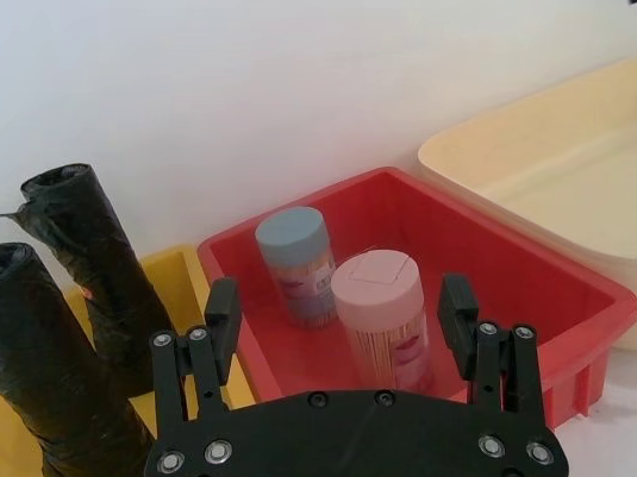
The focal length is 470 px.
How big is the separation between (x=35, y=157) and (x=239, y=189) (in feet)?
0.477

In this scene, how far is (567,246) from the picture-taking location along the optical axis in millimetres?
259

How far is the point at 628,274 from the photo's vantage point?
238 mm

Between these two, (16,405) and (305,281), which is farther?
(305,281)

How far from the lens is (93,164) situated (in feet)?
1.096

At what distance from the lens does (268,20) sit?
0.354m

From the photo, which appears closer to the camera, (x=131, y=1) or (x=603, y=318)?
(x=603, y=318)

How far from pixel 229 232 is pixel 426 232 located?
0.159 metres

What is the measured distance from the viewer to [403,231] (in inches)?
16.31

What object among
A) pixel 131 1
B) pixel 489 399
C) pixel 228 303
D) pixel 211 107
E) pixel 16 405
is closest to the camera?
pixel 489 399

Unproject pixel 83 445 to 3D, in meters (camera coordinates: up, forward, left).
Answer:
(-0.102, 0.229, 0.115)

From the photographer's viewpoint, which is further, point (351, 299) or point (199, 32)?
point (199, 32)

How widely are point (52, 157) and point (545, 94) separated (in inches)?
17.35

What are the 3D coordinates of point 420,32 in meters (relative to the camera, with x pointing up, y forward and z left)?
(0.180, 0.409, -0.090)

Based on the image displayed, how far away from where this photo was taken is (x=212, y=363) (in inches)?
5.76

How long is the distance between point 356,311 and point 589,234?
0.817 feet

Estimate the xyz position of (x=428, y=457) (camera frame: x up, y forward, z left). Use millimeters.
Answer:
(-50, 106, -25)

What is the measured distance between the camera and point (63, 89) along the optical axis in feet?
1.025

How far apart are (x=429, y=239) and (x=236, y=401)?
0.693ft

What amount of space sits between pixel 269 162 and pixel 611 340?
0.893ft

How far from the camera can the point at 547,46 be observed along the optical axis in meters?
0.471

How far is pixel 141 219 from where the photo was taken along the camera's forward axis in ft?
1.182

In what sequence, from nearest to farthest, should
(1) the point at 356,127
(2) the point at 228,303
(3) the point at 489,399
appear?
(3) the point at 489,399, (2) the point at 228,303, (1) the point at 356,127
